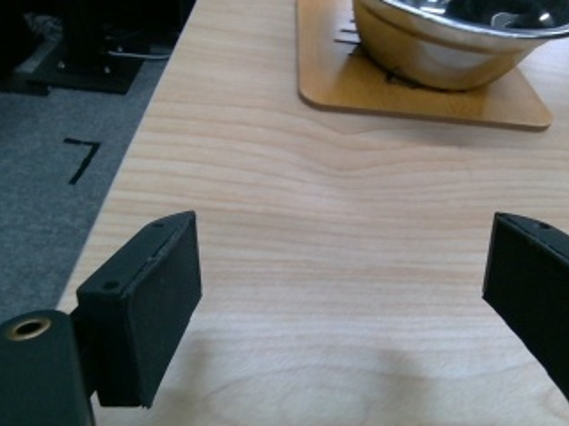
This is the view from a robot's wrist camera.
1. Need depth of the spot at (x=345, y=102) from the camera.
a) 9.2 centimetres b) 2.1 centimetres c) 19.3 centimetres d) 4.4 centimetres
c
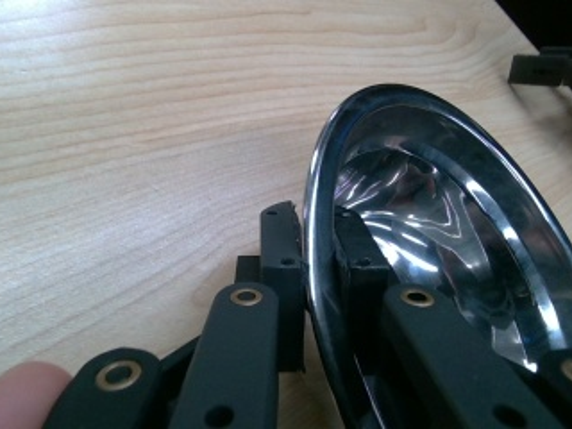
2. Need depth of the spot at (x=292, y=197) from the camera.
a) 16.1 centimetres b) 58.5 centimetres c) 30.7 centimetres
a
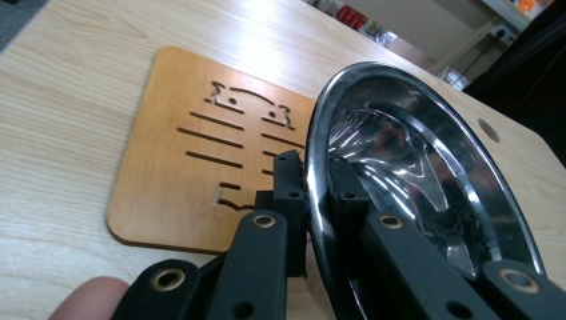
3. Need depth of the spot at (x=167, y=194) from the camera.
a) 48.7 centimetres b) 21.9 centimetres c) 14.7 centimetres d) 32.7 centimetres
c
